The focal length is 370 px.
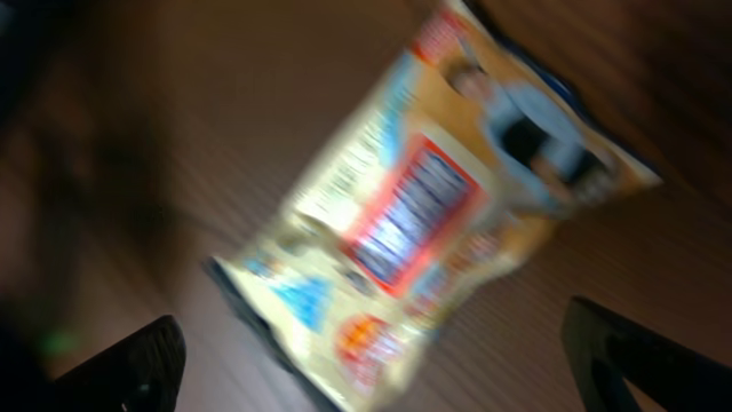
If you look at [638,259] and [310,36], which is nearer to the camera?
[638,259]

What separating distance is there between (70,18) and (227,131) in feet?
0.52

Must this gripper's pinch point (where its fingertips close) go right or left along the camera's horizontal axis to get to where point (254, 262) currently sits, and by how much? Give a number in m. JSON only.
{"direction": "left", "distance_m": 0.063}

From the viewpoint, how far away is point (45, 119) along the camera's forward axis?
28.1 cm

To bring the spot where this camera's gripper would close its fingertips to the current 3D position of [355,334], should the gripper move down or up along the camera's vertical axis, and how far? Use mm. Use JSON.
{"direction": "down", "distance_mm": 36}

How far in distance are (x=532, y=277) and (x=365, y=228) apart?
0.10 metres

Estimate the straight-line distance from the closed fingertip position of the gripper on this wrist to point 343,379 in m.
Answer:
0.13

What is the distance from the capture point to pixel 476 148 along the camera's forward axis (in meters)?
0.18

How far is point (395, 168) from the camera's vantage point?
193 millimetres

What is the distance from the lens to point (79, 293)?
0.28 meters

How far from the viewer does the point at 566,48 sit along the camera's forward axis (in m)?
0.20

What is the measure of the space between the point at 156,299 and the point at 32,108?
179 millimetres

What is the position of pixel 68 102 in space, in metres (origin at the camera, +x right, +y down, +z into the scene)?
(-0.221, -0.077, 0.276)

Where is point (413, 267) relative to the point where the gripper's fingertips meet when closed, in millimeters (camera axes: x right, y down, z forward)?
(26, -3, 97)

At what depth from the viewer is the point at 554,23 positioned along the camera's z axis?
20.5cm

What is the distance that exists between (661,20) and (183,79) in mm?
287

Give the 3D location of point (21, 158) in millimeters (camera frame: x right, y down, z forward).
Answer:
(-266, -36, 286)

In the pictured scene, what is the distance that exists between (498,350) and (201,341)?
0.636ft

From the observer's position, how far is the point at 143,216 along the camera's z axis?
26.3 cm

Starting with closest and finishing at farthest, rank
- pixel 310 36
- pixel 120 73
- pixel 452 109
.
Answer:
pixel 452 109 < pixel 310 36 < pixel 120 73

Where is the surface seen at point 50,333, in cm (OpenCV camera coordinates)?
(-24.0, 9.9, 28.3)

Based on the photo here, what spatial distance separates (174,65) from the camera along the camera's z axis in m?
0.26

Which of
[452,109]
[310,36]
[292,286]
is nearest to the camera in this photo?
[452,109]

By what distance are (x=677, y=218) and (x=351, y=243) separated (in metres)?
0.17

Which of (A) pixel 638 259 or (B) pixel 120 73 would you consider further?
(B) pixel 120 73

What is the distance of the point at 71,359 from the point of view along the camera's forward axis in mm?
279
